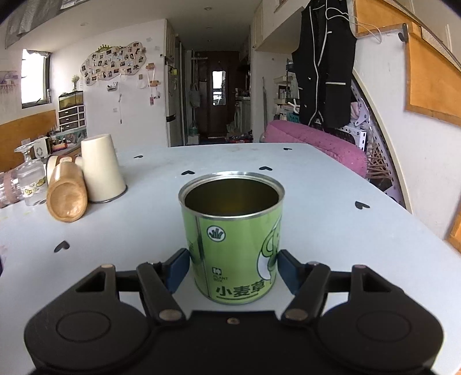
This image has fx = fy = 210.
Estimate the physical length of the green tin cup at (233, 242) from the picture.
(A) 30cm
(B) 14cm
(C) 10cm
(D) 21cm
(C)
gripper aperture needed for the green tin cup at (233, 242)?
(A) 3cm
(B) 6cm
(B)
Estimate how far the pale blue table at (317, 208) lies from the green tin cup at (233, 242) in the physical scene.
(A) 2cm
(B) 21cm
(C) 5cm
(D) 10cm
(B)
